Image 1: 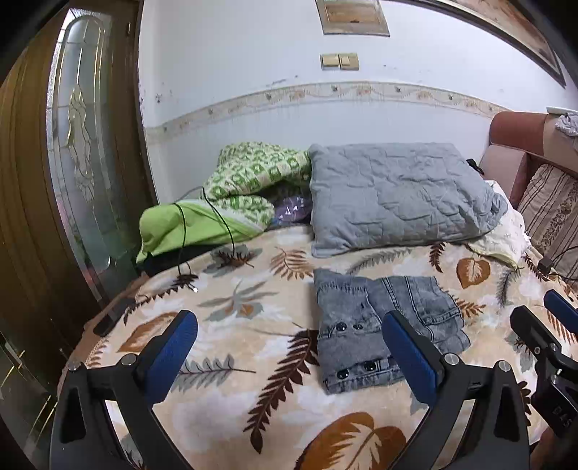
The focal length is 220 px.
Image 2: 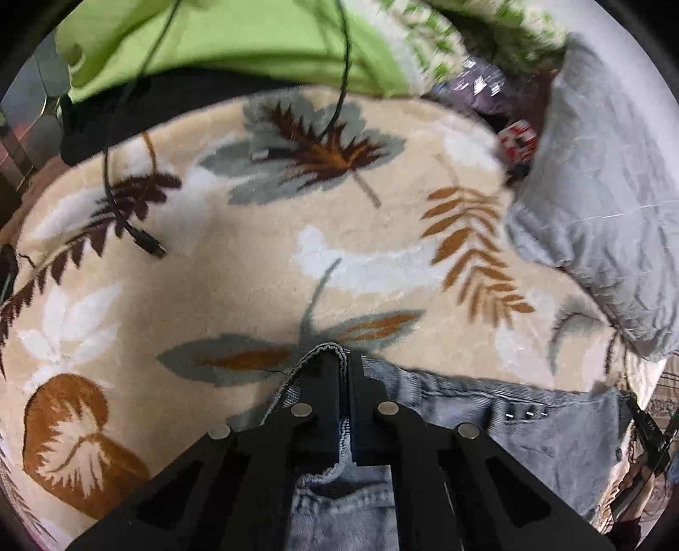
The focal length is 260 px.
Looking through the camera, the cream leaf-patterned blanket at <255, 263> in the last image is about 157 mm away.
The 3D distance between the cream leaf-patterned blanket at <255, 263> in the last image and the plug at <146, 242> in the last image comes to 77 mm.
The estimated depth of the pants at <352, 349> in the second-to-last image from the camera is 253 mm.
